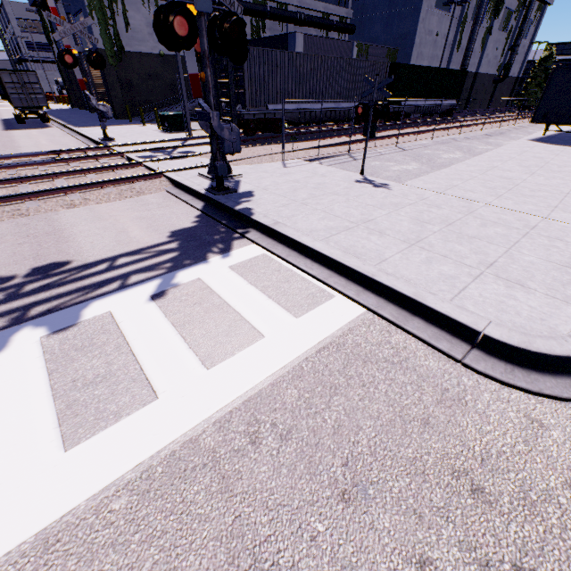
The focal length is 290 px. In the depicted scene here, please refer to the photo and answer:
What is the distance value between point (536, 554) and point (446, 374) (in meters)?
1.55

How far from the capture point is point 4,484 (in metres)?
2.33

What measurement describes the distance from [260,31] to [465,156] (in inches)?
1102

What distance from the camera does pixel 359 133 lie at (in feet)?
60.5

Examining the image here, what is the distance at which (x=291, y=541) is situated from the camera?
6.75ft

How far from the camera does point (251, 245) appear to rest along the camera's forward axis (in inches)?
233

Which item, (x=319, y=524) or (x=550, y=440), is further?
(x=550, y=440)

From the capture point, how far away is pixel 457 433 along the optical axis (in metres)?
2.72

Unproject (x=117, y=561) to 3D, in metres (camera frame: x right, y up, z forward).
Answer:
(-1.15, -1.89, 1.96)

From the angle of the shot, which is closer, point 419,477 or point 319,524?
point 319,524

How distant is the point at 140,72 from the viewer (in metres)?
25.5

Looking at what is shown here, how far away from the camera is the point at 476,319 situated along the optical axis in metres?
3.64

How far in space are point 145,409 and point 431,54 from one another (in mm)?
48172

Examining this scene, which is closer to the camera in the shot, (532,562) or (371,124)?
(532,562)

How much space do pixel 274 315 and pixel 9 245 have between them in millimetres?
5829

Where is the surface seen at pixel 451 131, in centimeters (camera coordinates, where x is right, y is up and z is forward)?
(1227, 1135, 2105)

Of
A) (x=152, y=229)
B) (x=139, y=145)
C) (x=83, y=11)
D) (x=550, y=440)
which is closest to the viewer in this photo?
(x=550, y=440)

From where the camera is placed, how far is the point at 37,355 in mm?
3445

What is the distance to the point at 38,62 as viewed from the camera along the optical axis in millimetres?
55906

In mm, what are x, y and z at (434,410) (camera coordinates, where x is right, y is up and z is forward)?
(1523, -1278, 2910)

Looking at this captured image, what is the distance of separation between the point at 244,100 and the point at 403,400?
1659cm

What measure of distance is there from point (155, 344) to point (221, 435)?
1.55 meters

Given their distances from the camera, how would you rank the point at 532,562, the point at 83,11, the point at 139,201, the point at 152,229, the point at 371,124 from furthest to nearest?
the point at 83,11 > the point at 371,124 > the point at 139,201 > the point at 152,229 > the point at 532,562
